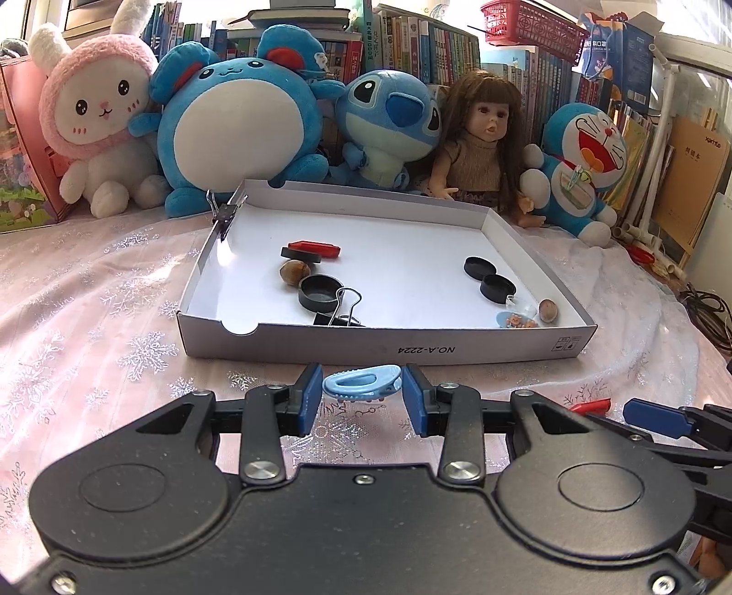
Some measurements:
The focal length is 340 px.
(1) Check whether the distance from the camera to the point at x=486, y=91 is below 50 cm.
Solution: yes
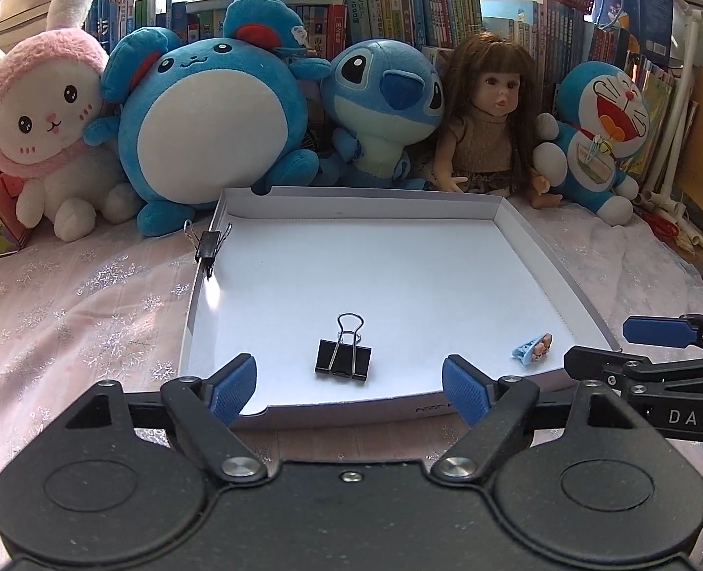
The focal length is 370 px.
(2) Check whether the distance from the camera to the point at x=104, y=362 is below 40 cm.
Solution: yes
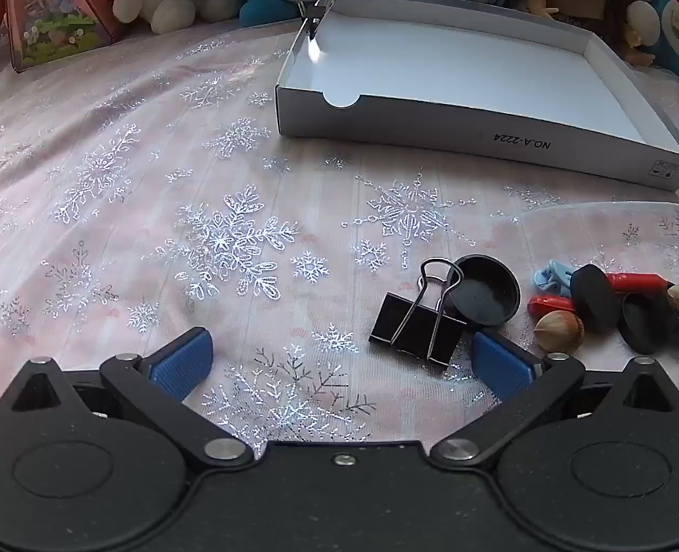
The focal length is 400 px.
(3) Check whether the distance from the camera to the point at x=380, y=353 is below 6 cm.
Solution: no
